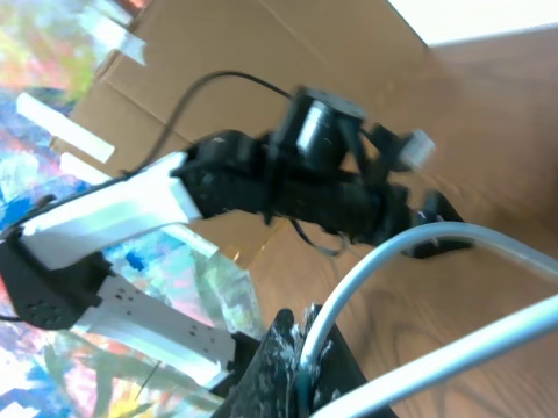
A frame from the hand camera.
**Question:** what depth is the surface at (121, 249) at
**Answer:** About 41.9 inches.

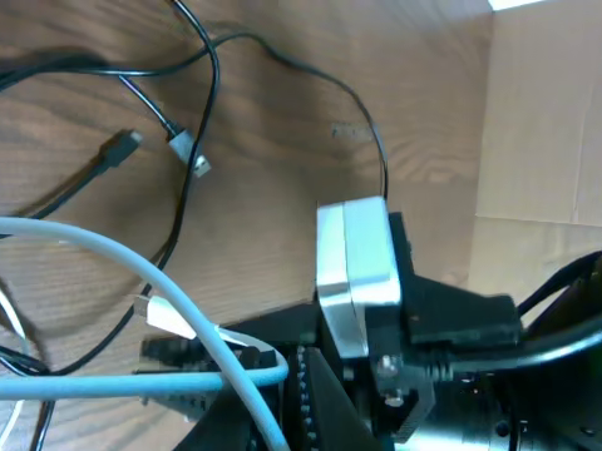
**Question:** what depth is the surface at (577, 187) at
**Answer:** About 30.3 inches.

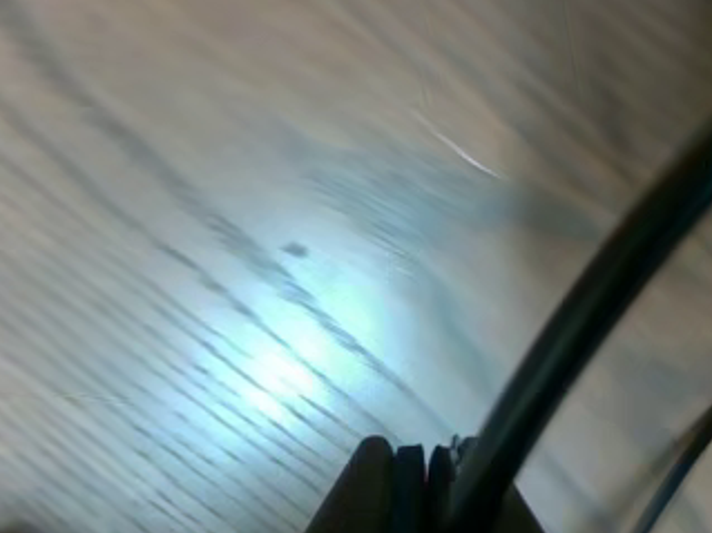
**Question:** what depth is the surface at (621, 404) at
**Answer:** About 8.3 inches.

